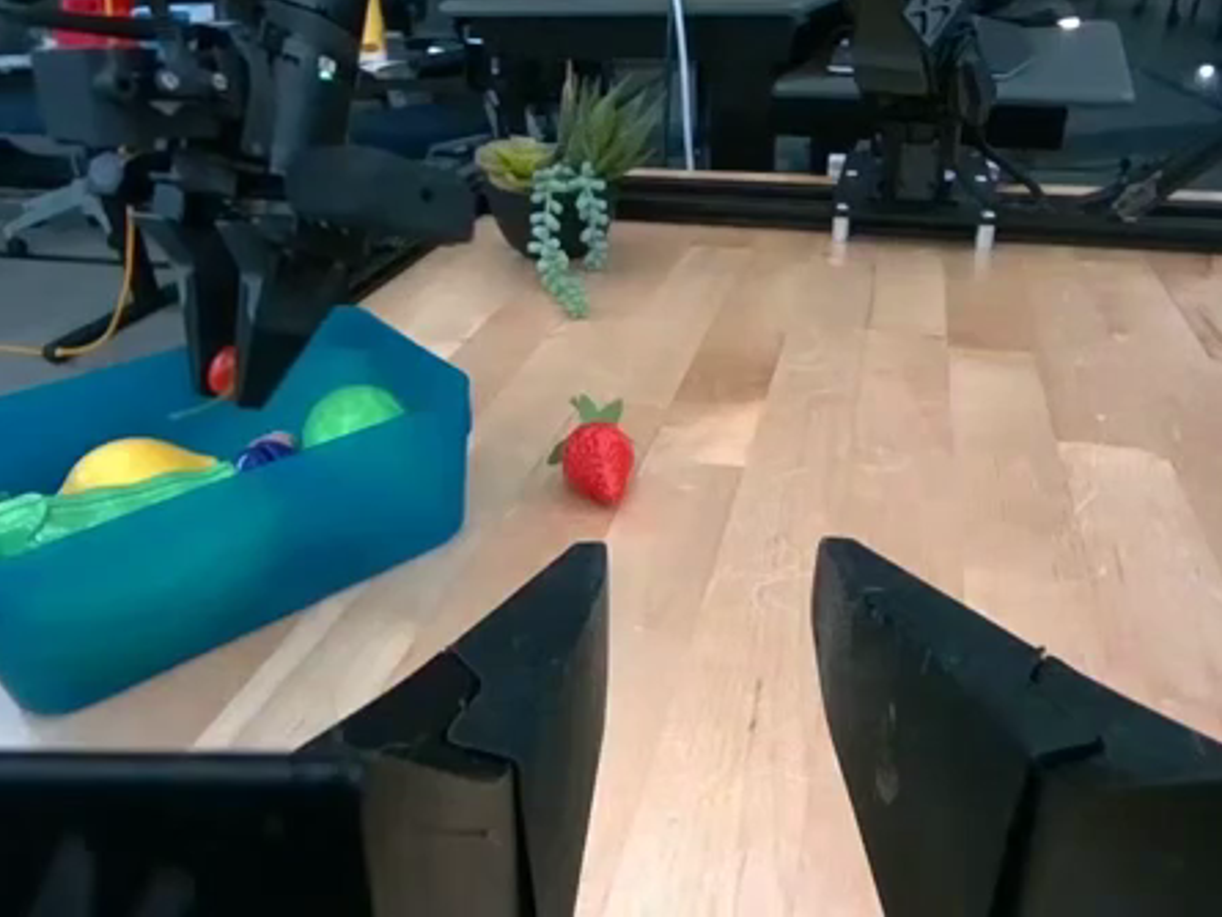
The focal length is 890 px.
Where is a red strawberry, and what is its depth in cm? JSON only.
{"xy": [597, 454], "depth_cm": 37.9}
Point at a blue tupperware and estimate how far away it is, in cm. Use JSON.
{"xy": [138, 591], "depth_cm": 28.5}
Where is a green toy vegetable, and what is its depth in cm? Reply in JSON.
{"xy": [28, 520], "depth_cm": 29.3}
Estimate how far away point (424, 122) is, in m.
2.862
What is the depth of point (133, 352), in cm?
252.2
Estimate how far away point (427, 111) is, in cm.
284.8
